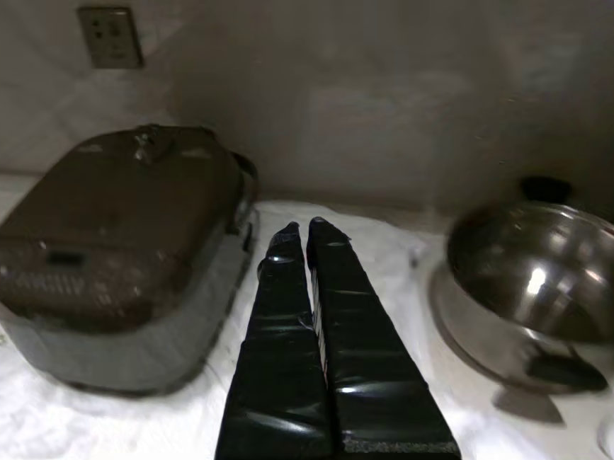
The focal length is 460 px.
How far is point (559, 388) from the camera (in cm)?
54.6
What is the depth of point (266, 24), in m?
0.643
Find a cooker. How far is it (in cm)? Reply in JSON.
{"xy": [116, 255], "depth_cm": 46.3}
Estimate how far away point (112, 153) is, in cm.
60.1
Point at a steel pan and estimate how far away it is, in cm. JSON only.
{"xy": [556, 283], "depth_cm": 61.9}
